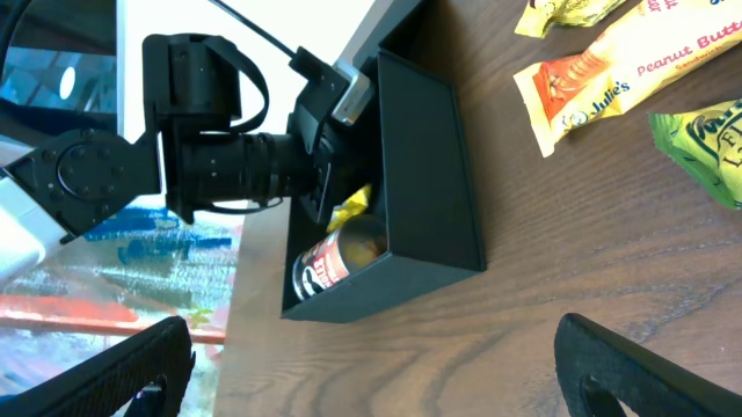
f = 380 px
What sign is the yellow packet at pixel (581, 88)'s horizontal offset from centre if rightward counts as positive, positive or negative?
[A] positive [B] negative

[A] positive

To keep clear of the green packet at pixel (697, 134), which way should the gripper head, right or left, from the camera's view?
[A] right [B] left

[B] left

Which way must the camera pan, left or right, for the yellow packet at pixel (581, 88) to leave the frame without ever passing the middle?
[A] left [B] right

[A] left

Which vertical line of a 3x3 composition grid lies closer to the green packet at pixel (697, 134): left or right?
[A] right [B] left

[A] right

